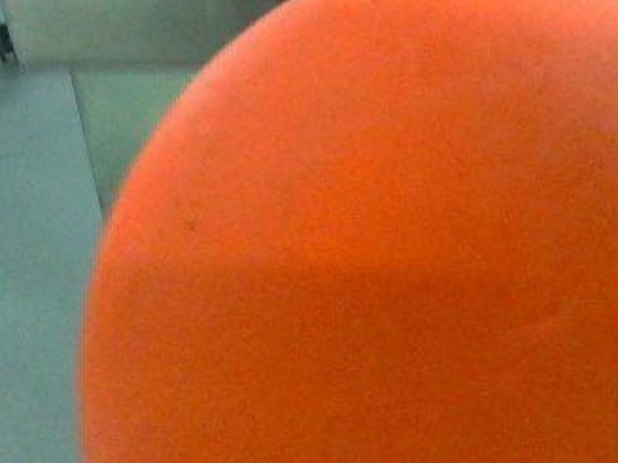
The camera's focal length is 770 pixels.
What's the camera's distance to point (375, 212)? around 61 mm
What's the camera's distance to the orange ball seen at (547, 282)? around 56 mm
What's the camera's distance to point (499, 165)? around 59 mm
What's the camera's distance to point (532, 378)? around 55 mm
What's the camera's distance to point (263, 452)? around 59 mm
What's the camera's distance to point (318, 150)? around 64 mm
